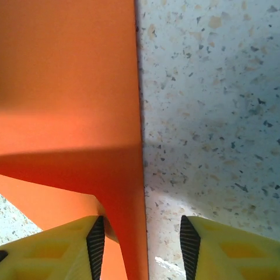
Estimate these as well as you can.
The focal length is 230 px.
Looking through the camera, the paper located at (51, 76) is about 0.111 meters away.
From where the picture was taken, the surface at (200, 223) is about 0.079 meters away.
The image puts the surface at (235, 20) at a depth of 0.078 meters.
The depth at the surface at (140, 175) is 0.108 meters.
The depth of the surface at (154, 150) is 0.104 meters.
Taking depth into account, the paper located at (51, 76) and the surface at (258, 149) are 0.097 meters apart.
